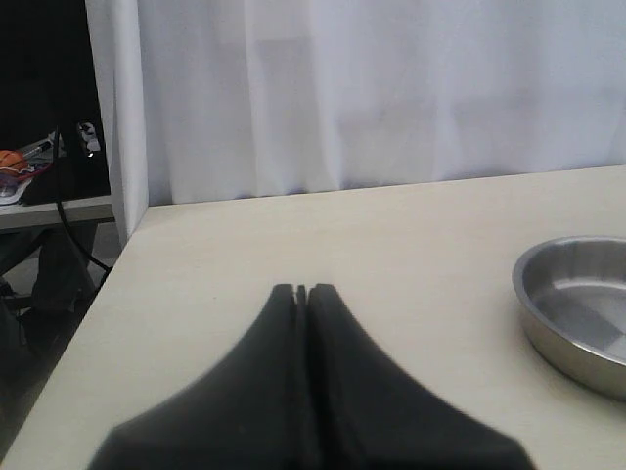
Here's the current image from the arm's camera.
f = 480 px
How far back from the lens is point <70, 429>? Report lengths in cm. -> 36.7 centimeters.
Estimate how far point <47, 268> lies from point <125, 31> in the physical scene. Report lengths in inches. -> 27.3 inches.
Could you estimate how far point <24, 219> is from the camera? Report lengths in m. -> 0.783 meters.
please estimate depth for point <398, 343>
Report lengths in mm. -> 408 millimeters.
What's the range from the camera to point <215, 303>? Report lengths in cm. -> 48.9 centimeters.
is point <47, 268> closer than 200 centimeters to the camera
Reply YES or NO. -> YES.
